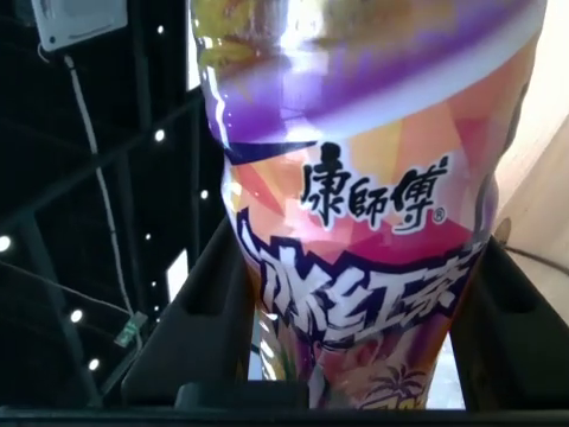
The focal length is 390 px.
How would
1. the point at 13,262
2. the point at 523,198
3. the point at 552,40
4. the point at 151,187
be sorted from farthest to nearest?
the point at 151,187 → the point at 13,262 → the point at 523,198 → the point at 552,40

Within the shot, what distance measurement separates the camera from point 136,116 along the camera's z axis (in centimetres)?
359.1

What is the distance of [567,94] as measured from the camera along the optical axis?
36.6 centimetres

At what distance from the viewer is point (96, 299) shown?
399.3 centimetres

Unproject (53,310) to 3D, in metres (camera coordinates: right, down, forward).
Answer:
(-2.073, 0.873, 3.654)

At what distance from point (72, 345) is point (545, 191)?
4483 millimetres

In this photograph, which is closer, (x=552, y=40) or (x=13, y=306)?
(x=552, y=40)

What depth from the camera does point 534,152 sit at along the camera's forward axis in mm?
415

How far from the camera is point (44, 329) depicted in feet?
11.985

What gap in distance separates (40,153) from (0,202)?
0.444 meters

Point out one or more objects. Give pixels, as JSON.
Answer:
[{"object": "bottle", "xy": [353, 178]}]

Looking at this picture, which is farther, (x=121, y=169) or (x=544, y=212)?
(x=121, y=169)

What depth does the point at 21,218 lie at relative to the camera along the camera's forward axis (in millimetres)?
3143

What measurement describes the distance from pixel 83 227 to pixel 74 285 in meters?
0.580

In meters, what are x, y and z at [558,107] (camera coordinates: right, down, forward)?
(0.284, -0.110, 0.377)

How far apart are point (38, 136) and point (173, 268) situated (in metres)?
2.139

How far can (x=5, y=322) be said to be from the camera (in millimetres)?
3350

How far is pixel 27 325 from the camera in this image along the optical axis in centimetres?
352.2
